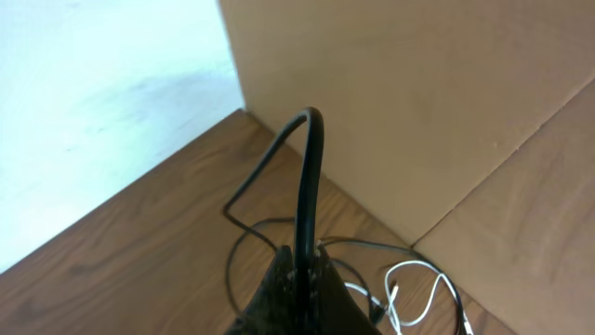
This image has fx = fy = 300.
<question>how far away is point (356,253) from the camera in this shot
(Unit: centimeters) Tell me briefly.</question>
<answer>Point (356,253) appears at a camera distance of 46.0 centimeters.</answer>
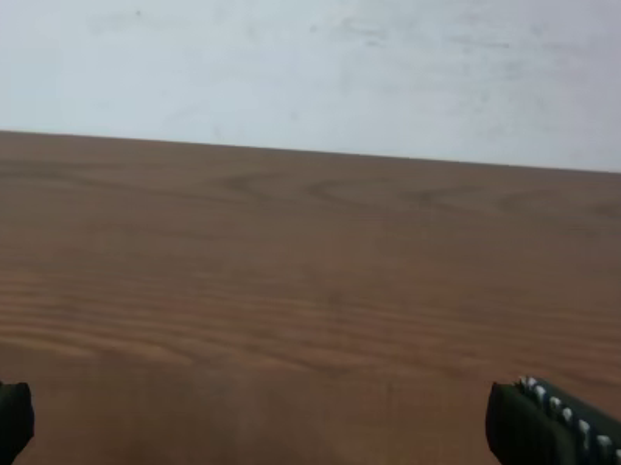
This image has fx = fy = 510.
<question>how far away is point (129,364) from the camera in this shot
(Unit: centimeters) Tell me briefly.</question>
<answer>Point (129,364) appears at a camera distance of 30.6 centimeters.</answer>
